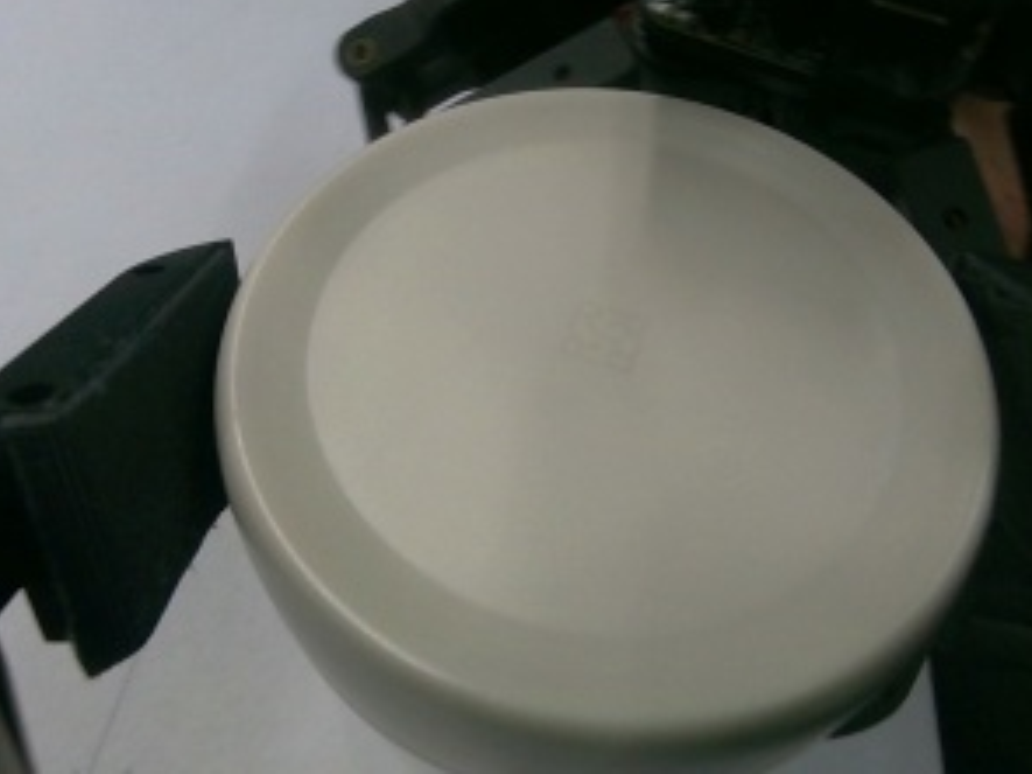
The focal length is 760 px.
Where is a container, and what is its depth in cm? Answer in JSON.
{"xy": [606, 422], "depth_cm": 7.8}
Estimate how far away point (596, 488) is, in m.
0.07
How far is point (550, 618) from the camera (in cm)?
6.7
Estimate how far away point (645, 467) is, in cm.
7.6
